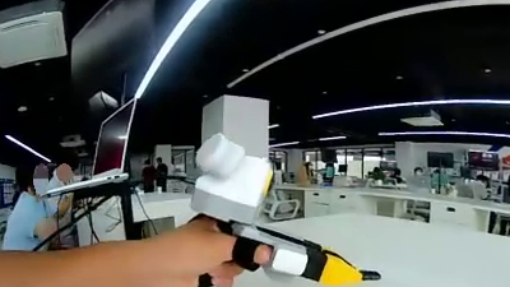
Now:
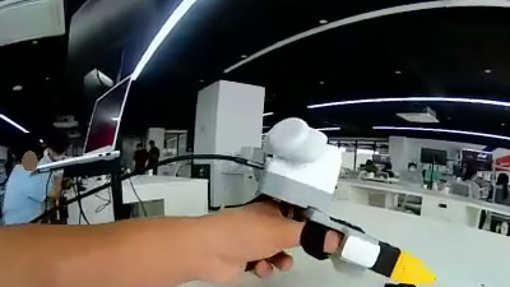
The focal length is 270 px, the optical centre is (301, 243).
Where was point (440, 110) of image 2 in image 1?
[444, 112]
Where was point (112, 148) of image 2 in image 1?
[121, 170]
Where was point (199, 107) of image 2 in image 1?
[204, 123]
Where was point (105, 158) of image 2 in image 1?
[113, 181]
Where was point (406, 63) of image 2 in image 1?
[406, 68]
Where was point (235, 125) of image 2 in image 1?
[241, 139]
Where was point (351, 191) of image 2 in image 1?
[359, 201]
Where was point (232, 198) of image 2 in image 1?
hidden
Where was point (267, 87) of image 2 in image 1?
[270, 100]
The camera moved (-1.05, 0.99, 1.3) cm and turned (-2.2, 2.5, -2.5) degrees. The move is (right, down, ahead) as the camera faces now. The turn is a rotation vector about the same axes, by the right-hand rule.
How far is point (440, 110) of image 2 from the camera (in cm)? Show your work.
Same point in image 1: (444, 112)
Lens distortion: too large to triangulate
Estimated depth ≈ 422.7 cm
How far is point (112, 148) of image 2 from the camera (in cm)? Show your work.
Same point in image 1: (121, 170)
Lens distortion: too large to triangulate
Estimated depth ≈ 58.0 cm
